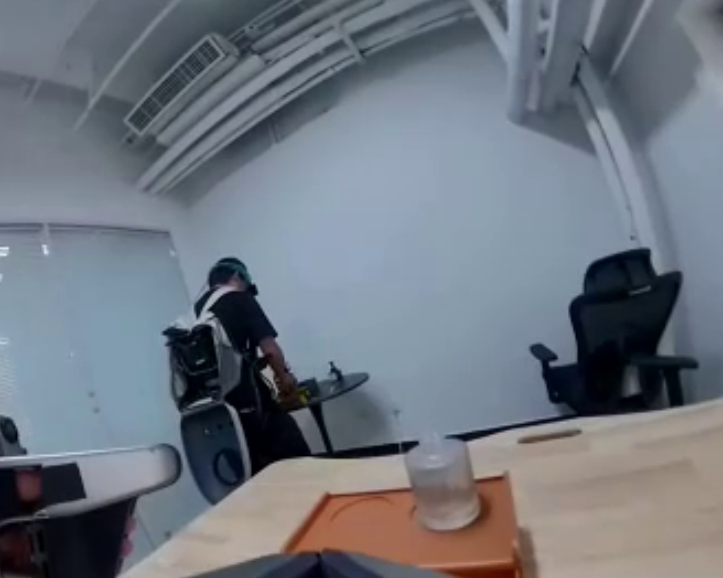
Relative to the camera, the spot at (446, 137) sits at a depth of 7 feet.
Of the spot at (272, 234) and the spot at (466, 223), the camera is farther from the spot at (272, 234).
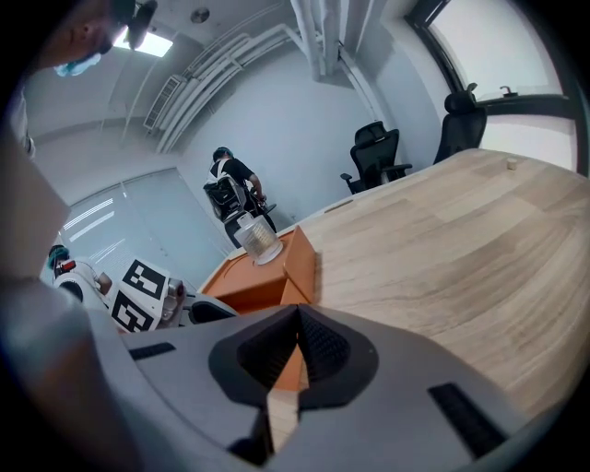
Relative to the camera, the spot at (374, 153) sits at a depth of 3 feet.
Of the spot at (263, 136) and the spot at (364, 138), the camera is farther from the spot at (263, 136).
